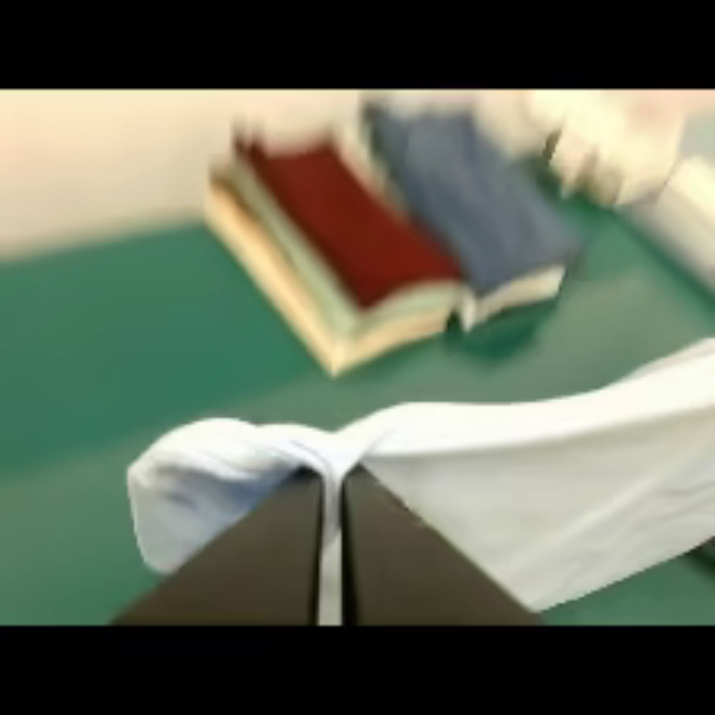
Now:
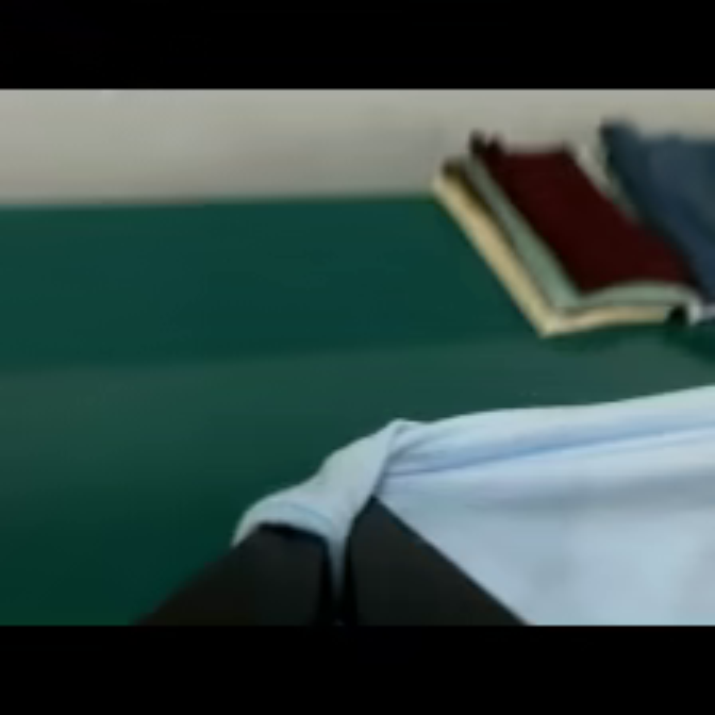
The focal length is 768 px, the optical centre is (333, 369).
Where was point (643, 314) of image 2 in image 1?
[420, 325]
